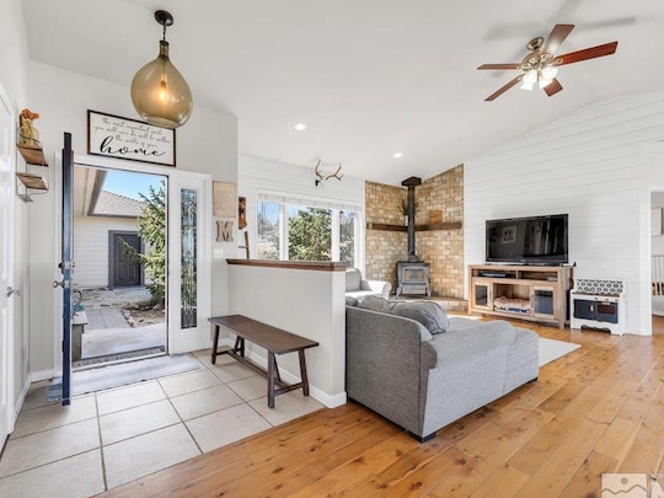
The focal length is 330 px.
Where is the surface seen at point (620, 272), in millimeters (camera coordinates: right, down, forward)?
(4238, 342, 4809)

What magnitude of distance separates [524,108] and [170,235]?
5.27m

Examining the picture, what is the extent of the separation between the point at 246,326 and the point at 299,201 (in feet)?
11.1

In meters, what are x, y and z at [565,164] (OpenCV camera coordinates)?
(3.80, -1.39, 5.33)

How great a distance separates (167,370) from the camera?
3.29m

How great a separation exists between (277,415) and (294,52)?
317 centimetres

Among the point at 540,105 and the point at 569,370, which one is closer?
the point at 569,370

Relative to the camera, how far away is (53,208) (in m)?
3.08

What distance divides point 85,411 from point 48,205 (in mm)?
1872

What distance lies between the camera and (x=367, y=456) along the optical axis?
192 cm

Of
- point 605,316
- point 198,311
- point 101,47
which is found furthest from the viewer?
point 605,316

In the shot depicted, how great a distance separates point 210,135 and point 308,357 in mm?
2881

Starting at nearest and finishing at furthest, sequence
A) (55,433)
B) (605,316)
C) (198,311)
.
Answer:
(55,433), (198,311), (605,316)

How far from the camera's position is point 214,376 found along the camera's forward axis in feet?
10.2

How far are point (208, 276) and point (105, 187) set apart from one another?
5.17 metres

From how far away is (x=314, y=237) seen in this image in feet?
21.3

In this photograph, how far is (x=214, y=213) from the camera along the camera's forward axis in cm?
401

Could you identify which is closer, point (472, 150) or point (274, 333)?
point (274, 333)

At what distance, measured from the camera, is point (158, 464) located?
1.87 metres

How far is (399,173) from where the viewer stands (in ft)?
23.0

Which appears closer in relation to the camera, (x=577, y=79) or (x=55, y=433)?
(x=55, y=433)

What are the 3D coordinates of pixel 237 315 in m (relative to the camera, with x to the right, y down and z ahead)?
(-1.07, 0.75, 3.75)

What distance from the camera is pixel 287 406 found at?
2531 millimetres
